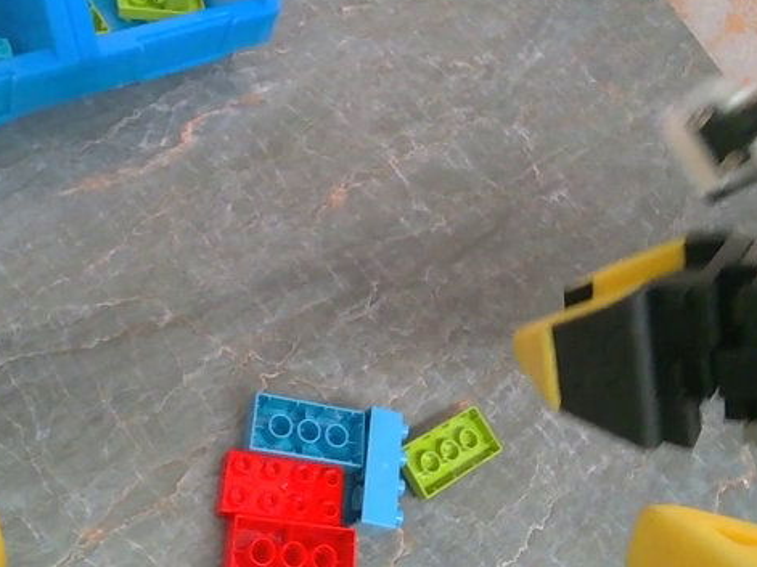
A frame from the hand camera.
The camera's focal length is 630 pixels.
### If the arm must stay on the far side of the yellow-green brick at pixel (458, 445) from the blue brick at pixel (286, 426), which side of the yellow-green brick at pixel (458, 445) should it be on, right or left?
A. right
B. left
A

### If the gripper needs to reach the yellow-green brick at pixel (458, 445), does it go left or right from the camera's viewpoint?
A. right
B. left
A

